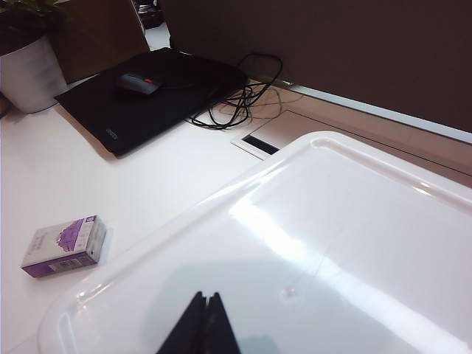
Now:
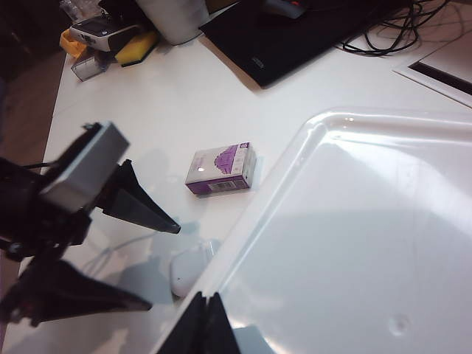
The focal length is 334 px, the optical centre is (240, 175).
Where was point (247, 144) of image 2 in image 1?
[94, 217]
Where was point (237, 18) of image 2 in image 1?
[94, 90]
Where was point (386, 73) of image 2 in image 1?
[225, 144]
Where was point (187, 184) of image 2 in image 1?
[24, 267]
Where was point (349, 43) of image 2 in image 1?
[196, 118]
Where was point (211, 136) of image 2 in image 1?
[59, 211]
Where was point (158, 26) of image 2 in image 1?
[7, 95]
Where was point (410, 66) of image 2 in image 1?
[243, 139]
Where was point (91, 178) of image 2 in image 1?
out of view
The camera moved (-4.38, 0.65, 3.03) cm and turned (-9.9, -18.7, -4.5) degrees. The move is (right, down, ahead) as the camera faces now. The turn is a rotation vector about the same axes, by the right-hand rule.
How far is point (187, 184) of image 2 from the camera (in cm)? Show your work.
Same point in image 1: (24, 267)
Lens distortion: small
Corrected for the turn = (24, 267) rotated by (9.9, 18.7, 4.5) degrees = (156, 188)
Shift in x = 156 - 187 = -31 px
Pixels from centre = 156 - 240 = -84 px
Depth = (focal length * move right - pixels from centre * move ahead) / shift = (334 * (-4.38) - (-84) * 3.03) / (-31) = (-1462.92 - (-254.52)) / (-31) = -1208.4 / (-31) = 39.0 cm
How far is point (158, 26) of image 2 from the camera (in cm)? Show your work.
Same point in image 1: (7, 95)
Lens distortion: small
Corrected for the turn = (7, 95) rotated by (9.9, 18.7, 4.5) degrees = (143, 35)
Shift in x = 143 - 158 = -15 px
Pixels from centre = 143 - 240 = -97 px
Depth = (focal length * move right - pixels from centre * move ahead) / shift = (334 * (-4.38) - (-97) * 3.03) / (-15) = (-1462.92 - (-293.91)) / (-15) = -1169.01 / (-15) = 77.9 cm
